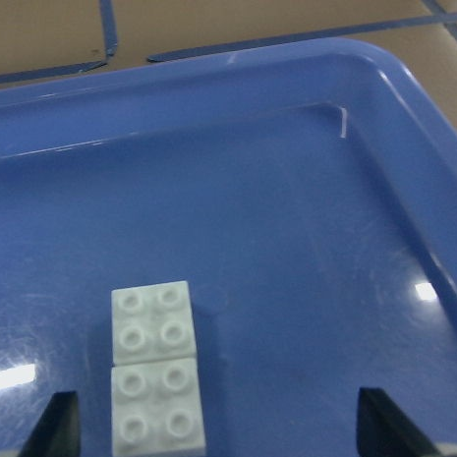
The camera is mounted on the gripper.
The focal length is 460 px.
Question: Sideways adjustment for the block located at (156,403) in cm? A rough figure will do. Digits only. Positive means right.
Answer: -2

